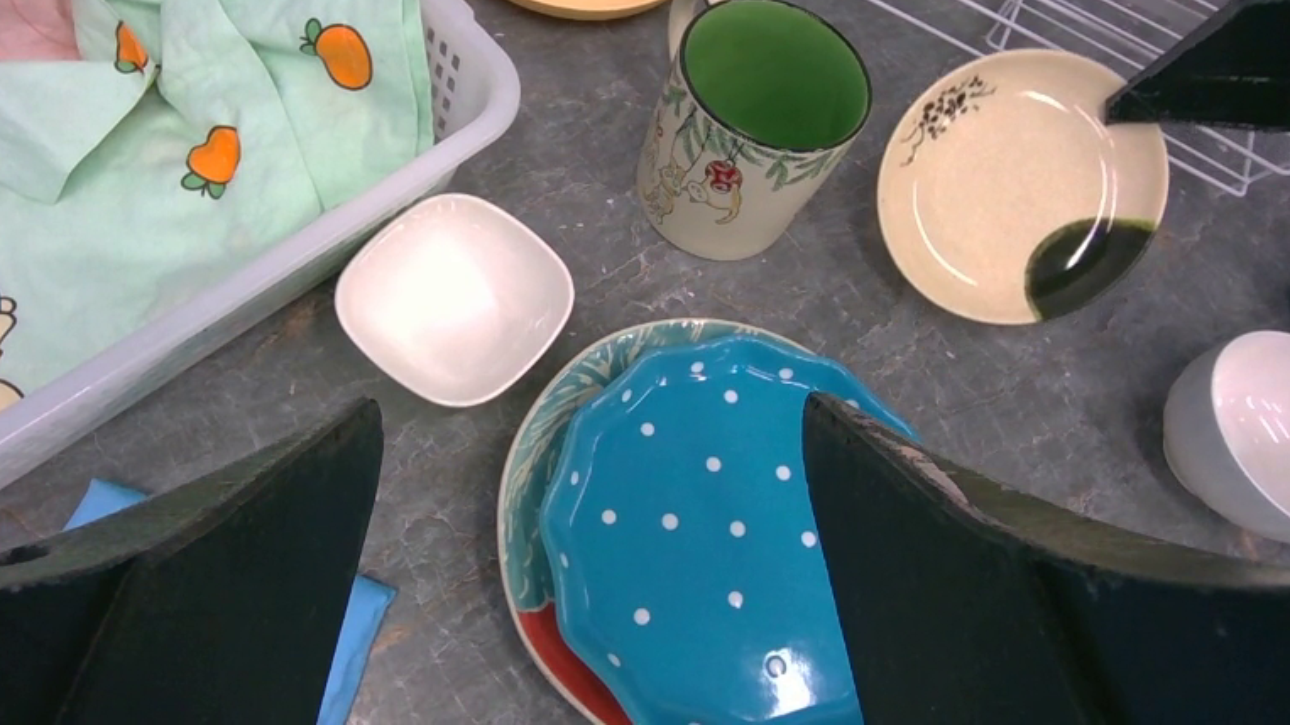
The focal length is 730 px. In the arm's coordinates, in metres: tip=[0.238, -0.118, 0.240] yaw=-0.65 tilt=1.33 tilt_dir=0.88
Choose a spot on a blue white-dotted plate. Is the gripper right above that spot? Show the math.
Blue white-dotted plate: pixel (699, 622)
Where the gripper would land: (524, 554)
Offset right in the picture ≈ 0.079 m
Offset up in the picture ≈ -0.029 m
Picture right, in the arm's axes = (cos(yaw), sin(yaw)) = (cos(-0.65), sin(-0.65)) = (0.796, -0.605)
Picture up, in the arm's axes = (-sin(yaw), cos(yaw)) = (0.605, 0.796)
Move = offset right × picture right + offset up × picture up = 0.079 × (0.796, -0.605) + (-0.029) × (0.605, 0.796) = (0.045, -0.071) m
Target = tip + move = (0.238, -0.118) + (0.045, -0.071) = (0.283, -0.189) m
Length of the move = √(0.045² + (-0.071)²) = 0.084 m
Lined up (within 0.02 m)? 0.084 ≥ 0.02, so no
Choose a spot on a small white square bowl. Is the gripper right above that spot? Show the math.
Small white square bowl: pixel (453, 294)
Where the gripper would land: (524, 554)
Offset right in the picture ≈ -0.043 m
Offset up in the picture ≈ 0.132 m
Picture right, in the arm's axes = (cos(yaw), sin(yaw)) = (cos(-0.65), sin(-0.65)) = (0.796, -0.605)
Picture up, in the arm's axes = (-sin(yaw), cos(yaw)) = (0.605, 0.796)
Move = offset right × picture right + offset up × picture up = -0.043 × (0.796, -0.605) + 0.132 × (0.605, 0.796) = (0.046, 0.131) m
Target = tip + move = (0.238, -0.118) + (0.046, 0.131) = (0.284, 0.013) m
Length of the move = √(0.046² + 0.131²) = 0.139 m
Lined up (within 0.02 m)? 0.139 ≥ 0.02, so no
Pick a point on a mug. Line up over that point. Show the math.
Mug: pixel (763, 107)
Where the gripper would land: (524, 554)
Offset right in the picture ≈ 0.129 m
Offset up in the picture ≈ 0.251 m
Picture right, in the arm's axes = (cos(yaw), sin(yaw)) = (cos(-0.65), sin(-0.65)) = (0.796, -0.605)
Picture up, in the arm's axes = (-sin(yaw), cos(yaw)) = (0.605, 0.796)
Move = offset right × picture right + offset up × picture up = 0.129 × (0.796, -0.605) + 0.251 × (0.605, 0.796) = (0.255, 0.122) m
Target = tip + move = (0.238, -0.118) + (0.255, 0.122) = (0.493, 0.004) m
Length of the move = √(0.255² + 0.122²) = 0.283 m
Lined up before moving (within 0.02 m)? 0.283 ≥ 0.02, so no
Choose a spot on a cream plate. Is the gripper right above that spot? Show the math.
Cream plate: pixel (1022, 196)
Where the gripper would land: (524, 554)
Offset right in the picture ≈ 0.274 m
Offset up in the picture ≈ 0.195 m
Picture right, in the arm's axes = (cos(yaw), sin(yaw)) = (cos(-0.65), sin(-0.65)) = (0.796, -0.605)
Picture up, in the arm's axes = (-sin(yaw), cos(yaw)) = (0.605, 0.796)
Move = offset right × picture right + offset up × picture up = 0.274 × (0.796, -0.605) + 0.195 × (0.605, 0.796) = (0.336, -0.011) m
Target = tip + move = (0.238, -0.118) + (0.336, -0.011) = (0.574, -0.129) m
Length of the move = √(0.336² + (-0.011)²) = 0.336 m
Lined up (within 0.02 m)? 0.336 ≥ 0.02, so no
